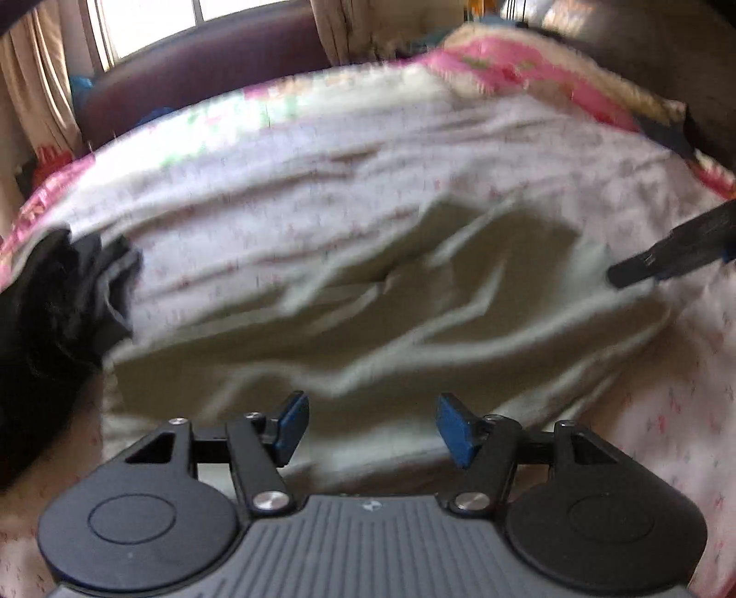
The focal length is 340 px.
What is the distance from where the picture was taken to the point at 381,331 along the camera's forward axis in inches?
7.39

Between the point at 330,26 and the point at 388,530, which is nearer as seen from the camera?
the point at 388,530

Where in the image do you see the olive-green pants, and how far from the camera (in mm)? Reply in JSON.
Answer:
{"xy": [391, 313], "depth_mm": 192}

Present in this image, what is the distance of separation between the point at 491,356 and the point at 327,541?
5.63 inches

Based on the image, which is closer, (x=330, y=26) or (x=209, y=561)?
(x=209, y=561)

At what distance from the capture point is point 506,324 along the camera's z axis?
0.619 ft

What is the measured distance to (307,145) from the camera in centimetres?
44.7

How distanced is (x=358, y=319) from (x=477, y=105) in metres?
0.613

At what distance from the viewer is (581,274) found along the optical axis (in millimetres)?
219

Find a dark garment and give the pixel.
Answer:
(55, 331)

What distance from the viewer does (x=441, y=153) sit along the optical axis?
399 mm

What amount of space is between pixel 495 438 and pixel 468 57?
1.027 m

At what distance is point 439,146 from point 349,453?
16.61 inches

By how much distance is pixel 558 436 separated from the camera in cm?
8.4

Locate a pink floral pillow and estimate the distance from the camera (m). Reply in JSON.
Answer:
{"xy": [529, 69], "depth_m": 0.606}

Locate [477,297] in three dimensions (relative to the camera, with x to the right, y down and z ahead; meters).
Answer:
(0.066, -0.012, 0.200)

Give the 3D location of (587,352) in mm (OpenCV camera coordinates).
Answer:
(130, 21, 174)

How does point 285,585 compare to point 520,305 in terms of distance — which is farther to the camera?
point 520,305

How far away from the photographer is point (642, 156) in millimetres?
396

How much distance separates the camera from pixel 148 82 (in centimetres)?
133.2
